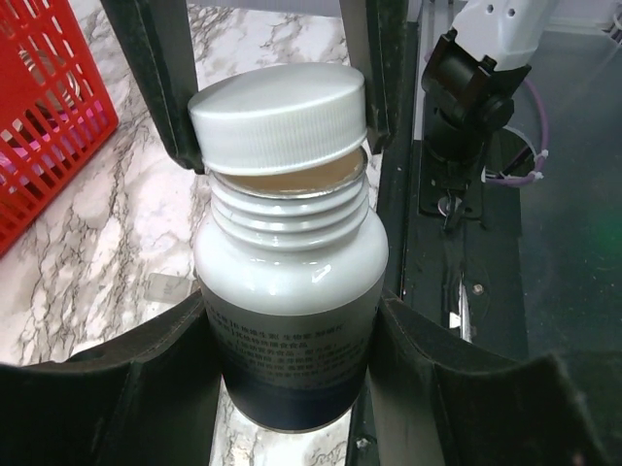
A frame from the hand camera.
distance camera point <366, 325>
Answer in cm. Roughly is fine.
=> 10 cm
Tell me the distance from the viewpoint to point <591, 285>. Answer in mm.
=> 391 mm
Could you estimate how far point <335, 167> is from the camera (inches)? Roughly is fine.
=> 3 in
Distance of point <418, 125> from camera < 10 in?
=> no
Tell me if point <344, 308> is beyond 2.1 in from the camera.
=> yes
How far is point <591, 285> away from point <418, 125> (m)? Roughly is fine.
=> 0.27 m
